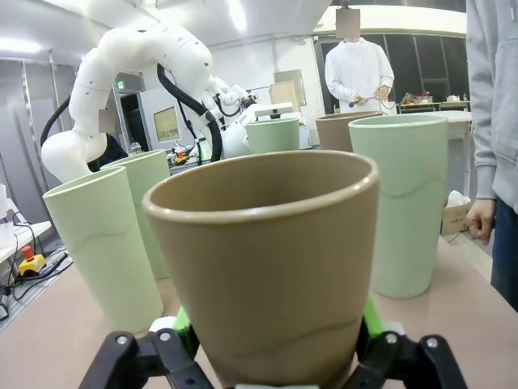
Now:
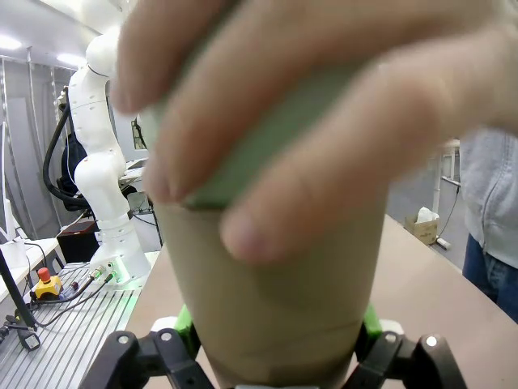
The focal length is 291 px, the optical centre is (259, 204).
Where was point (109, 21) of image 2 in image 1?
[124, 17]
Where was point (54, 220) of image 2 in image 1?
hidden
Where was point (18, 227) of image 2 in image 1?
[17, 212]
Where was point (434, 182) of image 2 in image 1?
[464, 163]
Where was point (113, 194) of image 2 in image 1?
[81, 170]
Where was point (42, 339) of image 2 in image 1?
[12, 311]
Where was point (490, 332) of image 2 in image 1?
[477, 347]
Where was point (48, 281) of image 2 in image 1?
[31, 259]
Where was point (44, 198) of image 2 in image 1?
hidden
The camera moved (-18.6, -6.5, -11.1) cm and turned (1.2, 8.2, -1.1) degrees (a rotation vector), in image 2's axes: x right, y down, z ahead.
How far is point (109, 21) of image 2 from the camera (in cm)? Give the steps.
Match in image 1: (124, 17)
Lens distortion: too large to triangulate
Depth by eye ≈ 264.4 cm
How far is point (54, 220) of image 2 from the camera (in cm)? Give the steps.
Match in image 1: hidden, so can't triangulate
Depth by eye ≈ 353.5 cm
